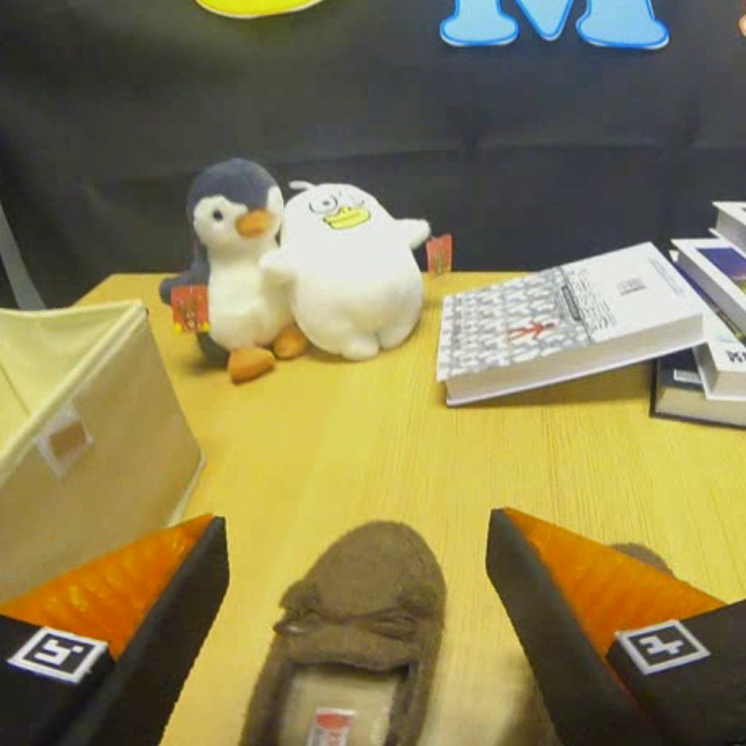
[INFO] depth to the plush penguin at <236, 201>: 19 inches
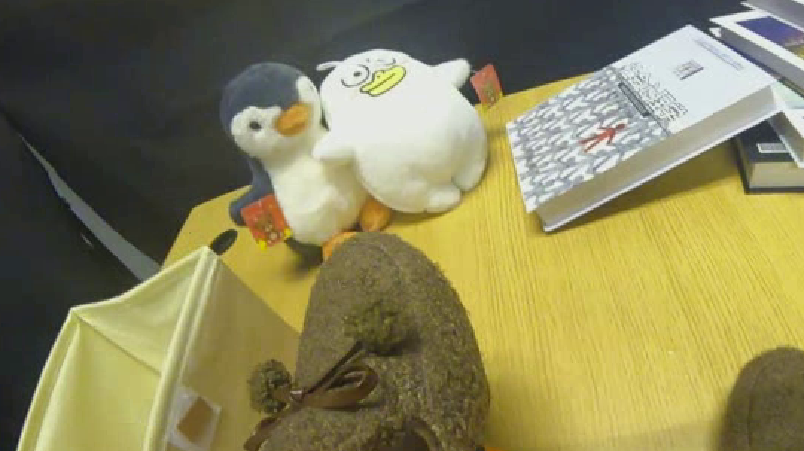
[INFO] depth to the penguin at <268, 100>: 16 inches
